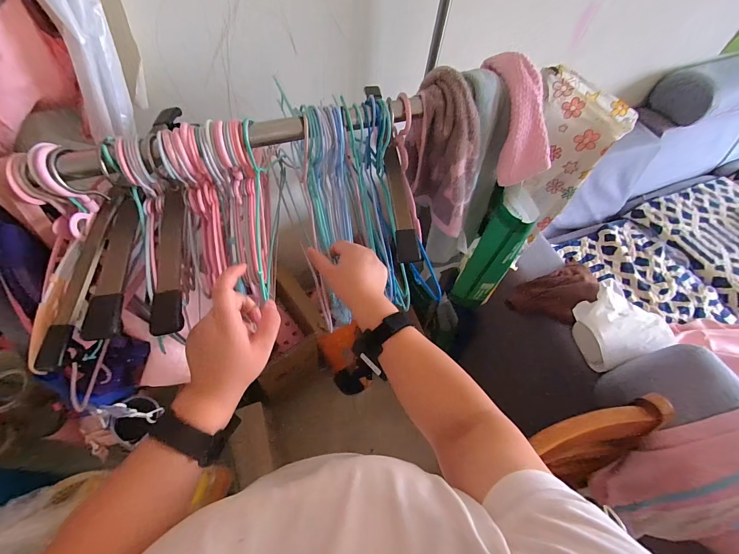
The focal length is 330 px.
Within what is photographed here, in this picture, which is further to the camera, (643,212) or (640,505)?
(643,212)

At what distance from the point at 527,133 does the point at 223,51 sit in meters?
0.607

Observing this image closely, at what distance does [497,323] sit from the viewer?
99.8 centimetres

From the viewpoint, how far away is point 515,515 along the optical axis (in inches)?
8.64

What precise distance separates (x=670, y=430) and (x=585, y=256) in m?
0.889

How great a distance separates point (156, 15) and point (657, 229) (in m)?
1.877

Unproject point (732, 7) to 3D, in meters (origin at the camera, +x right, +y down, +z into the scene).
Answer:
(1.199, -0.891, 1.075)

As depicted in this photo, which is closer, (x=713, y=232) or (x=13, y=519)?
(x=13, y=519)

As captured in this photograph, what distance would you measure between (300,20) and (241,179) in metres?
0.454

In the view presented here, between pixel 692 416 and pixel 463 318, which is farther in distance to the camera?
pixel 463 318

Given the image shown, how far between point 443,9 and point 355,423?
139.7 centimetres

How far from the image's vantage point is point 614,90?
138.3 centimetres

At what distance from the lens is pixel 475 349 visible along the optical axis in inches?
42.30

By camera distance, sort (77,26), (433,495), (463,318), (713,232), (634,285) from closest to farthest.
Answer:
(433,495), (77,26), (463,318), (634,285), (713,232)

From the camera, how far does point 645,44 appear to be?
4.050 ft

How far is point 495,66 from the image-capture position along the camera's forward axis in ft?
1.582

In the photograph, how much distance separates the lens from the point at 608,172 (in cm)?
130.4

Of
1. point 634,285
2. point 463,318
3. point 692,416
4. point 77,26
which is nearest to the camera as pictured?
point 77,26

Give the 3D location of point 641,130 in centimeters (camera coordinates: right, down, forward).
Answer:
(95.1, -51.4, 113.9)

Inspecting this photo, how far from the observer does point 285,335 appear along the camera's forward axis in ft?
3.708

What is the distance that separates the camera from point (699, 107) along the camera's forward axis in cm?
119.3

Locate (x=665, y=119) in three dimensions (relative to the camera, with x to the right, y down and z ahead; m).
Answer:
(1.192, -0.634, 1.311)

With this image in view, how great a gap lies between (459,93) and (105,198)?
47.7cm
